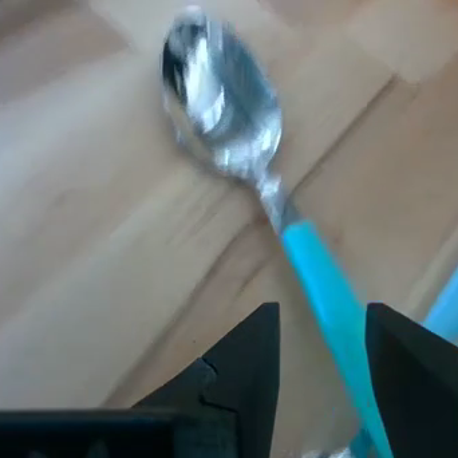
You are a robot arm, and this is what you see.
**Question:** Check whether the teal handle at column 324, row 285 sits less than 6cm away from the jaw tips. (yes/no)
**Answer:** yes

